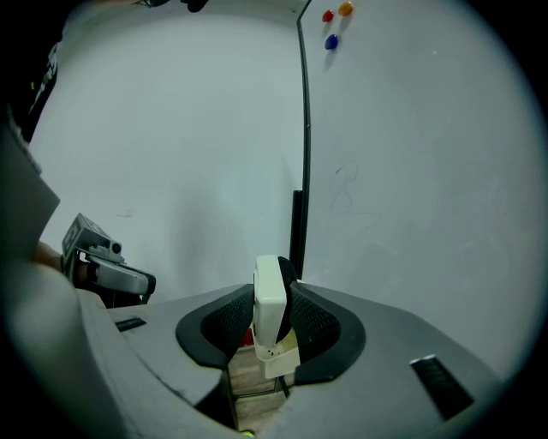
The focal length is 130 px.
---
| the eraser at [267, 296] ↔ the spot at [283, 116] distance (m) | 0.84 |
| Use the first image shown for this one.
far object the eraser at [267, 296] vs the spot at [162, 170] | spot at [162, 170] |
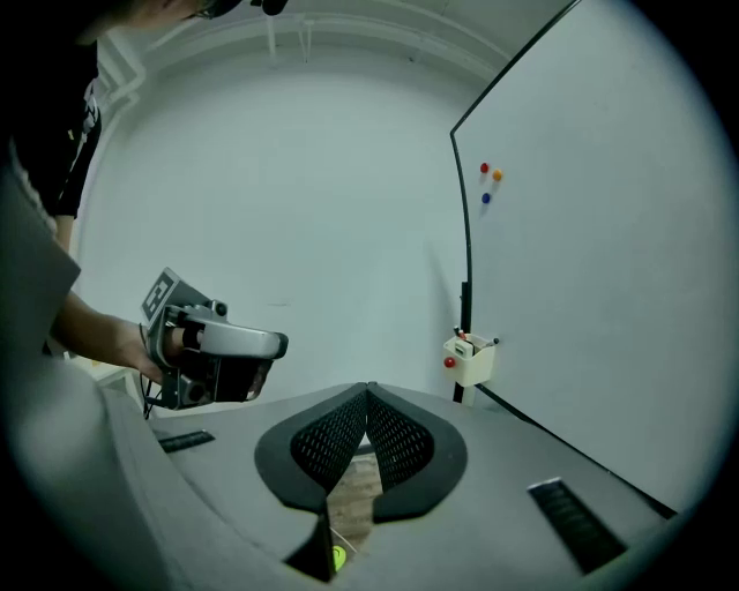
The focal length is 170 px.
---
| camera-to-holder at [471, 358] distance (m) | 0.39 |
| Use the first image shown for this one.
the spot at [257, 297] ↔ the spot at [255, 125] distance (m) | 0.75 |
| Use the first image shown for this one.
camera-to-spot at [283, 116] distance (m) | 0.63 |
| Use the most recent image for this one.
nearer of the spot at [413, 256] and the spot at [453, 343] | spot at [453, 343] |
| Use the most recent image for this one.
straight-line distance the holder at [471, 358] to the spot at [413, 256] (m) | 0.68 |
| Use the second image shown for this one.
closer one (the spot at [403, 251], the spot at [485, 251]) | spot at [485, 251] |
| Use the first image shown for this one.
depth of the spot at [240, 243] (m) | 0.66 |
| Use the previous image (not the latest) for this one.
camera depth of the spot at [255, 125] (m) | 0.59 |
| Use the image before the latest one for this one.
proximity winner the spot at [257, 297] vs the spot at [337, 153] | spot at [257, 297] |
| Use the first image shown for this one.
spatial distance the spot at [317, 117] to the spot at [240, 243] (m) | 0.62 |
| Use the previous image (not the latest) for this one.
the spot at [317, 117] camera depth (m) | 0.17 |
